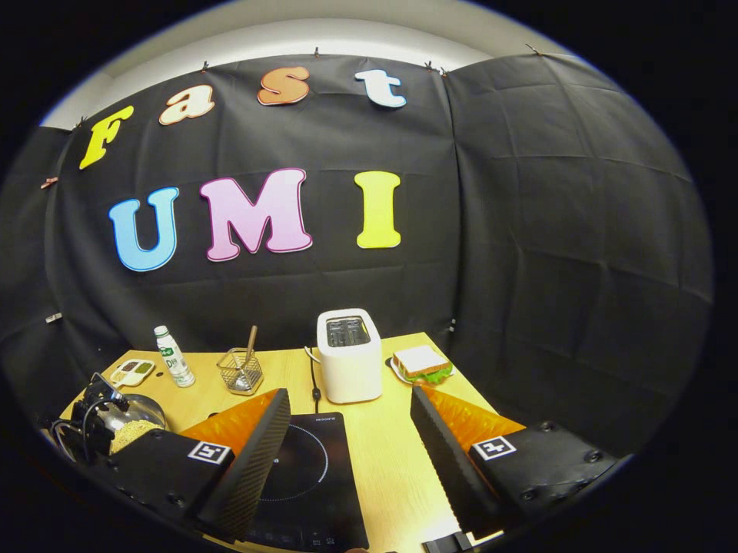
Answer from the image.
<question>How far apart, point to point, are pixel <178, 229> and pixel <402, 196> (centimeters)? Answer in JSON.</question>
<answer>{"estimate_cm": 84.5}</answer>
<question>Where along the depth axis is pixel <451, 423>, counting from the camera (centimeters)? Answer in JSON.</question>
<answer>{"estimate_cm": 8.9}</answer>
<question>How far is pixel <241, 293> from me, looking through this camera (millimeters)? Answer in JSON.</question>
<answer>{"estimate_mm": 794}</answer>
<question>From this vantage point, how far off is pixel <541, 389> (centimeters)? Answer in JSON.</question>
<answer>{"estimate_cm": 66.4}</answer>
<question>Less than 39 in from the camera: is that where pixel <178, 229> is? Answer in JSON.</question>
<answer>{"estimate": true}</answer>
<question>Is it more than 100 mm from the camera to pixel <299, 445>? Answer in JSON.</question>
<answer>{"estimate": true}</answer>
